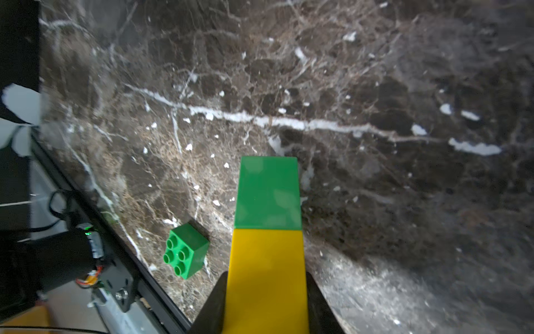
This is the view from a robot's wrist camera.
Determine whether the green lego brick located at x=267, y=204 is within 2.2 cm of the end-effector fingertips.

No

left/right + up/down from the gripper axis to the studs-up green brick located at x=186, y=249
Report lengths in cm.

6.8 cm to the left, 4.0 cm down

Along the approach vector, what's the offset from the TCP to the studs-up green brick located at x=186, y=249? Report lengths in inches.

About 2.1 in

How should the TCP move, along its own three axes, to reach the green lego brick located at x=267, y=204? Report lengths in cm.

0.1 cm to the right, 3.3 cm up, 1.3 cm forward

